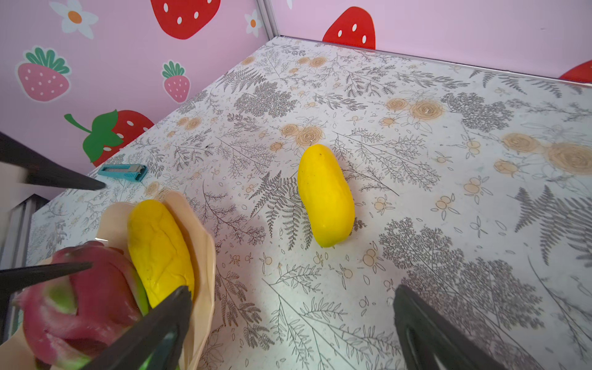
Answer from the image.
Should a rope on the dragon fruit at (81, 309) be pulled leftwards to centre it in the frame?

no

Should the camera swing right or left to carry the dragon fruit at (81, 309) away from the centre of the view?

right

